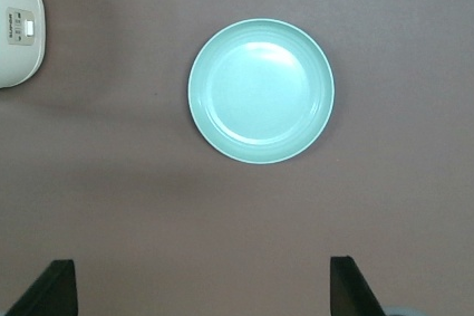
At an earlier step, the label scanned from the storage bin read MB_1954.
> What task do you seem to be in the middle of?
It isn't clear from one photo, but my gripper is open over a surface with an empty plate, perhaps to pick something up or put something down.
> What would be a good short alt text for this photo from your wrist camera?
A gripper's dark fingertips face a pale-green plate on a plain grey-brown surface.
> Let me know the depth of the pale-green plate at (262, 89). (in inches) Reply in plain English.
From the viewpoint of this photo, the pale-green plate at (262, 89) is 23.5 in away.
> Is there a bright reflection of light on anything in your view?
Yes, near the plate's top.
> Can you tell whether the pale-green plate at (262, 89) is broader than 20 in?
No
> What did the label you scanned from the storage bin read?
The storage bin's label read MB_1954.
